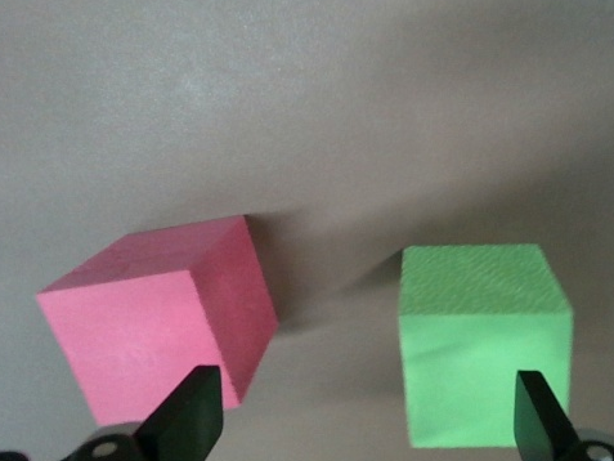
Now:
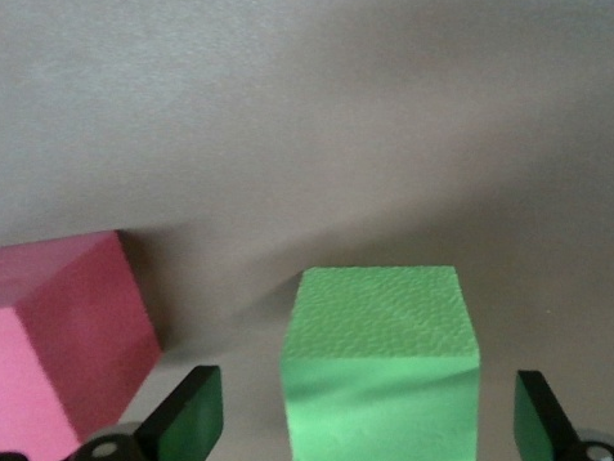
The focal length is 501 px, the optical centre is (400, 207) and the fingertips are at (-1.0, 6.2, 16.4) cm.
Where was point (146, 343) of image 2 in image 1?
[267, 313]
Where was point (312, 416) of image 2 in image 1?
[424, 367]
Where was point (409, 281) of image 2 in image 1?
[499, 256]
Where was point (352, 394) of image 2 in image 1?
[459, 348]
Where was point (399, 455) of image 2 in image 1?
[498, 404]
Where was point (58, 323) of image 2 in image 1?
[213, 288]
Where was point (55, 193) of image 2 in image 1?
[196, 184]
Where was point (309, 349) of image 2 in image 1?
[423, 308]
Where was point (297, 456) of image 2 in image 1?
[411, 403]
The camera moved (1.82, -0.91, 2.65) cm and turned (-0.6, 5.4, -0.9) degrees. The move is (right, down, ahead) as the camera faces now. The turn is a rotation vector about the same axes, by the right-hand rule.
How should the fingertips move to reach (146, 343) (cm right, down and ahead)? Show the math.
Same point in image 1: (267, 313)
Lens distortion: small
Corrected for the turn = (267, 313) rotated by (0.6, -5.4, 0.9) degrees = (214, 308)
Disparity in x = 214 - 146 = 68 px
Pixels from centre = 214 - 400 = -186 px
Depth = (focal length * move right - pixels from centre * move ahead) / disparity = (501 * 1.82 - (-186) * 2.65) / 68 = (911.82 - (-492.9)) / 68 = 1404.72 / 68 = 20.7 cm
Right of the camera: about -10.7 cm
Down from the camera: about 5.6 cm
Offset = (right, down, depth) - fingertips = (-10.7, 5.6, 20.7) - (-1.0, 6.2, 16.4) = (-9.7, -0.6, 4.3) cm
Between the fingers? no
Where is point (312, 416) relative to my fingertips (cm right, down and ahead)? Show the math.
Same point in image 1: (424, 367)
Lens distortion: small
Corrected for the turn = (424, 367) rotated by (0.6, -5.4, 0.9) degrees = (374, 361)
Disparity in x = 374 - 312 = 62 px
Pixels from centre = 374 - 400 = -26 px
Depth = (focal length * move right - pixels from centre * move ahead) / disparity = (501 * 1.82 - (-26) * 2.65) / 62 = (911.82 - (-68.9)) / 62 = 980.72 / 62 = 15.8 cm
Right of the camera = (x - centre x) * depth / focal length = (312 - 400) * 15.8 / 501 = -2.8 cm
Down from the camera = (y - centre y) * depth / focal length = (416 - 207) * 15.8 / 501 = 6.6 cm
Offset = (right, down, depth) - fingertips = (-2.8, 6.6, 15.8) - (-1.0, 6.2, 16.4) = (-1.8, 0.4, -0.6) cm
Between the fingers? yes
